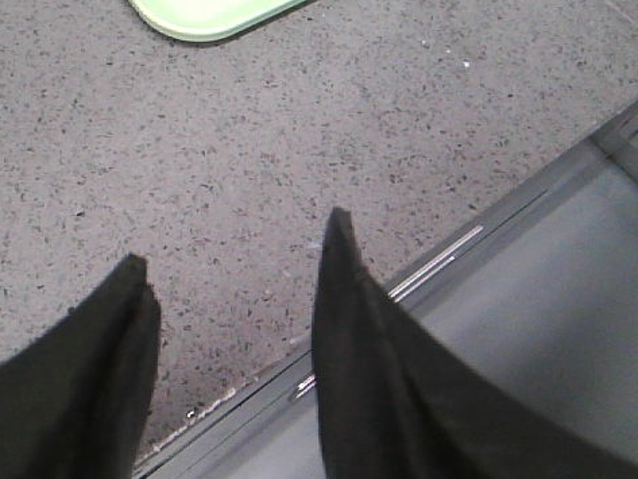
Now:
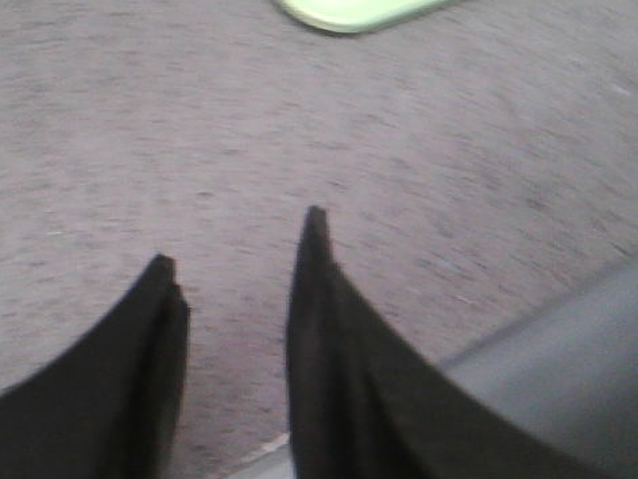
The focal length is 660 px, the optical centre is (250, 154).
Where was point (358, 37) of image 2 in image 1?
[221, 43]
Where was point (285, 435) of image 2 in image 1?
[174, 432]
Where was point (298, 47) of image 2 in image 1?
[162, 61]
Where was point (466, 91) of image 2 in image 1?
[324, 83]
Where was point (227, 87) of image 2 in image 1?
[94, 107]
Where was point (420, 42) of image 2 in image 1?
[278, 43]
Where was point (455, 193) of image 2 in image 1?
[321, 179]
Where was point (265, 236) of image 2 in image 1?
[142, 246]
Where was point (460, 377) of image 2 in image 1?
hidden
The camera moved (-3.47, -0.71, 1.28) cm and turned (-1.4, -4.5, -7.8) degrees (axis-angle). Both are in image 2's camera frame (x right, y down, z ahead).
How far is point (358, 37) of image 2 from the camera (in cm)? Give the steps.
In image 1: (221, 43)
Lens distortion: small
Corrected for the turn = (221, 43) rotated by (1.4, 4.5, 7.8) degrees = (289, 27)
Disparity in x = 289 - 358 = -69 px
Pixels from centre = 289 - 250 = 39 px
Depth = (focal length * move right - pixels from centre * move ahead) / disparity = (660 * (-3.47) - 39 * 1.28) / (-69) = (-2290.2 - 49.92) / (-69) = -2340.12 / (-69) = 33.9 cm
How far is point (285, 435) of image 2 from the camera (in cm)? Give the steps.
In image 1: (174, 432)
Lens distortion: small
Corrected for the turn = (174, 432) rotated by (1.4, 4.5, 7.8) degrees = (191, 402)
Disparity in x = 191 - 285 = -94 px
Pixels from centre = 191 - 250 = -59 px
Depth = (focal length * move right - pixels from centre * move ahead) / disparity = (660 * (-3.47) - (-59) * 1.28) / (-94) = (-2290.2 - (-75.52)) / (-94) = -2214.68 / (-94) = 23.6 cm
